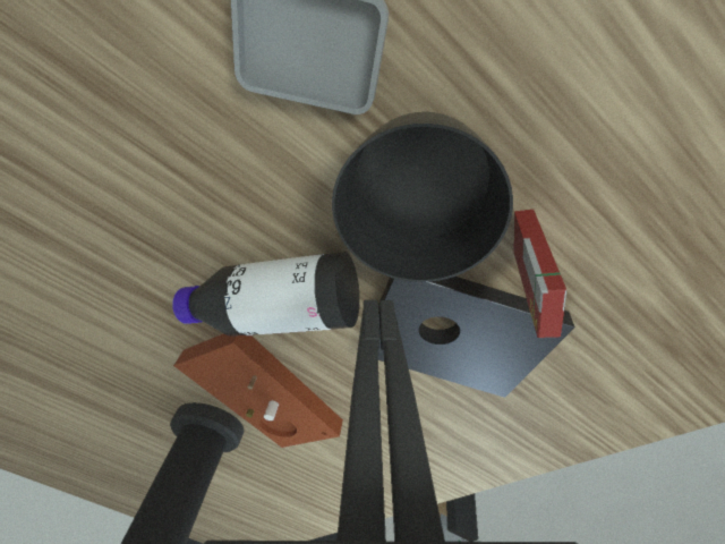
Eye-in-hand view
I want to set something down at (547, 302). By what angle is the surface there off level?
2 degrees
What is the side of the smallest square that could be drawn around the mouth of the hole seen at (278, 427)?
2 inches
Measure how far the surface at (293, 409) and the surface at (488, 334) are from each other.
9 inches
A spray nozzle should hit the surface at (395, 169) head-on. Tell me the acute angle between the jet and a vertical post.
0 degrees
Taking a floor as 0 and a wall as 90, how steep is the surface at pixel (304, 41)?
0 degrees
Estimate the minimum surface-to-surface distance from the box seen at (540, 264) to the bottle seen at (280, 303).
5 inches
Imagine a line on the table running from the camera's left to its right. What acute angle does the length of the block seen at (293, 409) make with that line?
57 degrees
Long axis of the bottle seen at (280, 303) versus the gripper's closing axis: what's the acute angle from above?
16 degrees
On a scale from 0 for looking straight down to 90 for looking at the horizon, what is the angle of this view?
40 degrees
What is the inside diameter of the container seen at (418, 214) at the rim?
4 inches
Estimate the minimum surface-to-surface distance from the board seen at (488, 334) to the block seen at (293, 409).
4 inches
